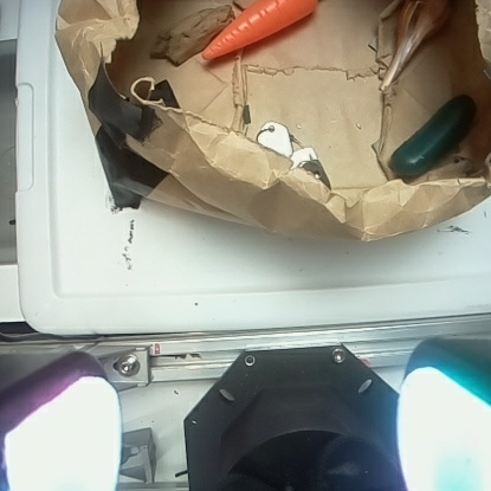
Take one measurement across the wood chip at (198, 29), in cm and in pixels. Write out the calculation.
True size ≈ 7.5 cm
Edges: (154, 58), (236, 6)
Size in the image = √((236 − 154)² + (58 − 6)²) = 97 px
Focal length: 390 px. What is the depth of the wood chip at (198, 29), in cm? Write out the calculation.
Depth = focal length × true size / size in the image = 390 × 7.5 / 97 = 30.2 cm
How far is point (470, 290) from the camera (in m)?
0.276
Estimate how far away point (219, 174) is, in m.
0.173
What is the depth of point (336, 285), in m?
0.281
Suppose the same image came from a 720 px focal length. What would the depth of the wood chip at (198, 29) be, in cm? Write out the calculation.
Depth = focal length × true size / size in the image = 720 × 7.5 / 97 = 55.7 cm
